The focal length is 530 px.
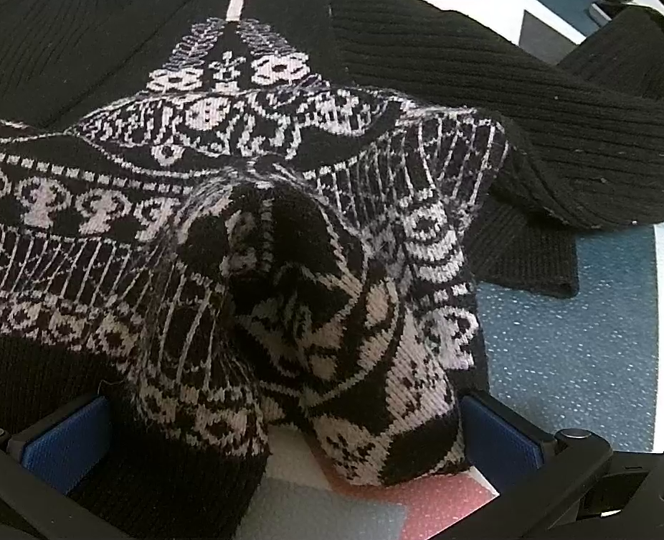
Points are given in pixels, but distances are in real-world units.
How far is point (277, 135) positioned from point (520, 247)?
0.10 meters

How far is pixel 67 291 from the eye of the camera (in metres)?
0.15

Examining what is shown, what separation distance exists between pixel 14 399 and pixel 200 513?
0.07m

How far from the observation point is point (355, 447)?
119 millimetres

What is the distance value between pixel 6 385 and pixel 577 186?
0.686 feet

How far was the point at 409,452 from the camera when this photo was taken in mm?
116

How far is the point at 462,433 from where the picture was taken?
119 millimetres

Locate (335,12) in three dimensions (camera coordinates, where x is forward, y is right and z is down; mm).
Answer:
(252, 3, -130)

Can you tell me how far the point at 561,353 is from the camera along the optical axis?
176 mm

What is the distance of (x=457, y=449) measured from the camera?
11.9 cm

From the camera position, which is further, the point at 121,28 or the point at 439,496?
the point at 121,28

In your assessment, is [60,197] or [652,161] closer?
[60,197]

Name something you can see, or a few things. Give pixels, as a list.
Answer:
- black ribbed sleeve (596, 133)

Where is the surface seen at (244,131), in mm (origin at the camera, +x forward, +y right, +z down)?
(181, -30, -48)

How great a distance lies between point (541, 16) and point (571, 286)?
221 mm

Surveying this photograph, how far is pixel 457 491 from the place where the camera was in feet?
0.48

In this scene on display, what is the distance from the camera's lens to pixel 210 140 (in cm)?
17.8

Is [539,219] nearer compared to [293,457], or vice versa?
[293,457]
